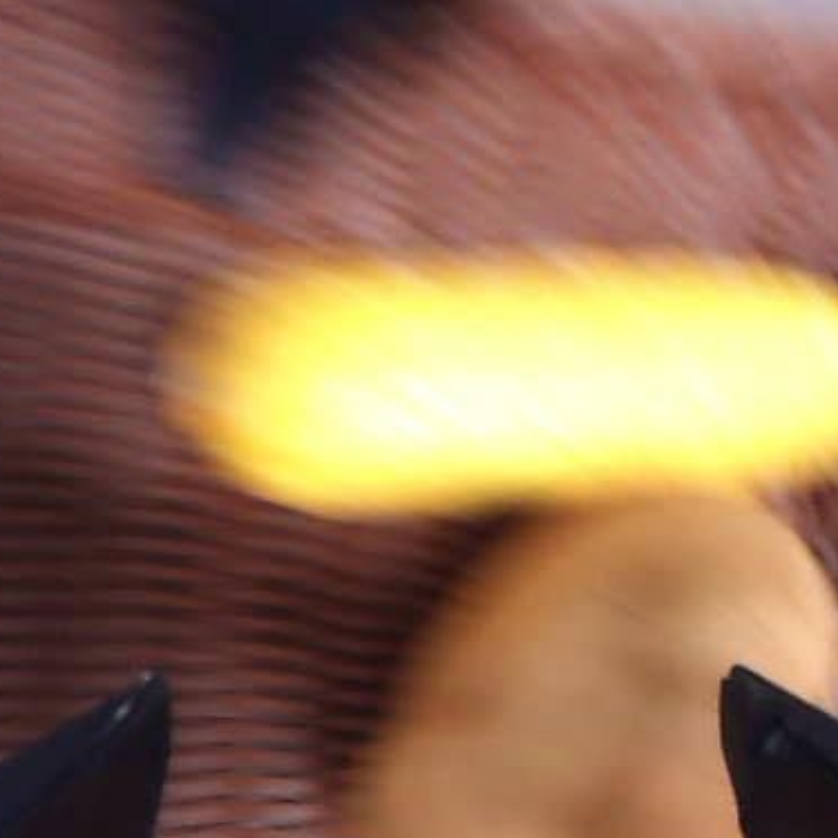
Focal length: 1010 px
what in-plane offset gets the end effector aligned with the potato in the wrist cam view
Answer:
2.5 cm to the right, then 2.4 cm down.
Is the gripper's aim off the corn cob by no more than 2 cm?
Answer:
No.
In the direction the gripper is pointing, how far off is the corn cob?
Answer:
Roughly 5.0 cm.
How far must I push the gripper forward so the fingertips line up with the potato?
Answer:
Roughly 3.0 cm.
